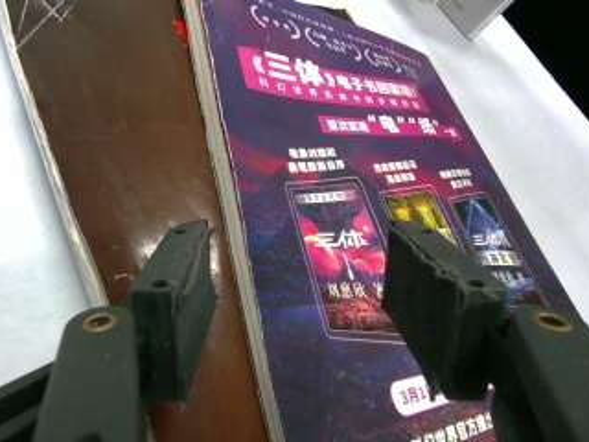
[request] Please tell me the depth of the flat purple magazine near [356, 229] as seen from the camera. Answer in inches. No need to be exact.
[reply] 6
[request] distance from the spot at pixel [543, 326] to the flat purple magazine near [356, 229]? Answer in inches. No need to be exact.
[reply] 4
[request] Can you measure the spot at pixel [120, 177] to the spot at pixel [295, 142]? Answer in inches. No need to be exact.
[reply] 3
